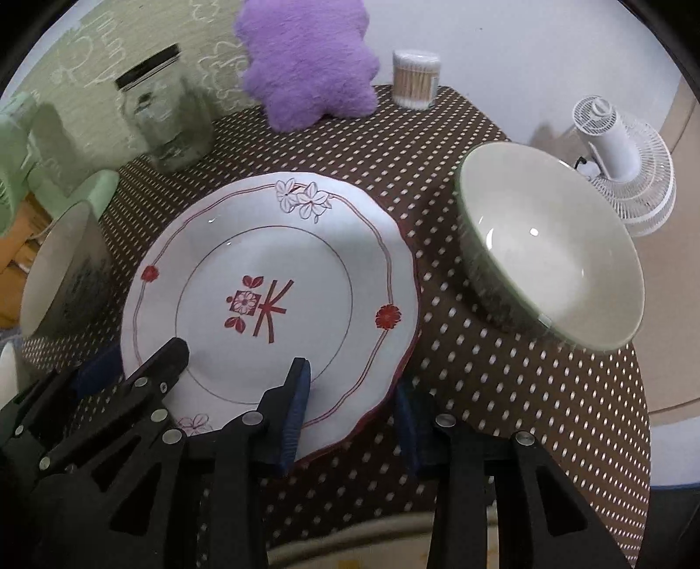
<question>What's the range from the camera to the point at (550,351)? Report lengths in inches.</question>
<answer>~5.4 in</answer>
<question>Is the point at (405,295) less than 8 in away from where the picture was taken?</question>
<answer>yes</answer>
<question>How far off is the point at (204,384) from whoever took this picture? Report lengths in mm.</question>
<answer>~133 mm</answer>
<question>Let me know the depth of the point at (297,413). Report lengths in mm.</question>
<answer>~92 mm</answer>
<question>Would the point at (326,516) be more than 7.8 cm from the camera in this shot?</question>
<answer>yes</answer>
